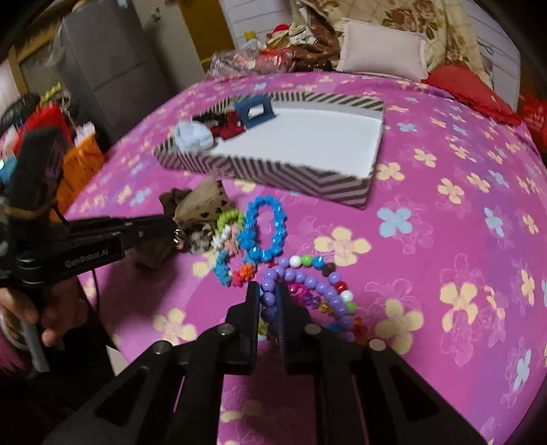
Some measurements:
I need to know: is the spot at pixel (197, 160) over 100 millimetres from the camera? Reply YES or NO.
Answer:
YES.
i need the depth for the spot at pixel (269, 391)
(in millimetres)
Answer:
About 111 millimetres.
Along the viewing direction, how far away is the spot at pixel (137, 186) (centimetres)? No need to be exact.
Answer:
About 32 centimetres.
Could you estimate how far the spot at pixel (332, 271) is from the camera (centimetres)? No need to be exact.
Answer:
About 15 centimetres.
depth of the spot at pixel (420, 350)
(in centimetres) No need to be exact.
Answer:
About 10 centimetres.
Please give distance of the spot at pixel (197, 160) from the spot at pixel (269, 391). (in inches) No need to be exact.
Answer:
About 10 inches.
